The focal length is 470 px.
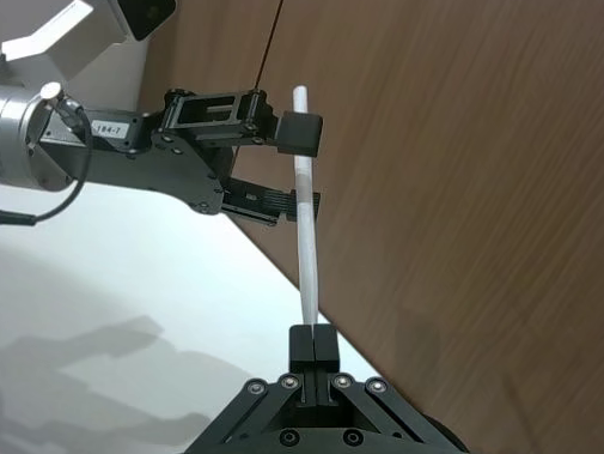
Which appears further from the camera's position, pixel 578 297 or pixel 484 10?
pixel 484 10

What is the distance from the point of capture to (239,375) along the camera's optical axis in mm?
448

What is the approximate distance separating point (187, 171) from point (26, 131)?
0.087m

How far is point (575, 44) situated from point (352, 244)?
282 mm

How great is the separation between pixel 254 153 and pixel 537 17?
1.280 ft

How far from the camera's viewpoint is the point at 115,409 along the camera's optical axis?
0.371m

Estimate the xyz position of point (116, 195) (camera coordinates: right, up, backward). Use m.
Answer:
(-0.261, 0.044, -0.649)

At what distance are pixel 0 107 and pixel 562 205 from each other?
0.392 meters

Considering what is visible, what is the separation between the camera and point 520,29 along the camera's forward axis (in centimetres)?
39.2

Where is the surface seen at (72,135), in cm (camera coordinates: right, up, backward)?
(-12.6, 5.0, -25.3)

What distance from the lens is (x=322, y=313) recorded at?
0.589 m

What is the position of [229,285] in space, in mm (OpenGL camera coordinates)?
(-89, -71, -565)

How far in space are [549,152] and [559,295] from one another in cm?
11.4

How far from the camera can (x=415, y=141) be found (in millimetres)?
471

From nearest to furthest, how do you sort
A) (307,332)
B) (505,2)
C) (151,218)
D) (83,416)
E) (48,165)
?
(307,332)
(48,165)
(83,416)
(505,2)
(151,218)

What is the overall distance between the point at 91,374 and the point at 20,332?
0.078m

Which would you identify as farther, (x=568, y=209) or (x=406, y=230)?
(x=406, y=230)

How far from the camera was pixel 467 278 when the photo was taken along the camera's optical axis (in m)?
0.440

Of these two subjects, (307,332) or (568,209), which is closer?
(307,332)

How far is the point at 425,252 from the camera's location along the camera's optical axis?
0.472 m

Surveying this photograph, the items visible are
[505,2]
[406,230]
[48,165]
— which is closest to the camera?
[48,165]

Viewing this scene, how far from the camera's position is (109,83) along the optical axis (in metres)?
0.906

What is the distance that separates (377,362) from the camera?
527mm
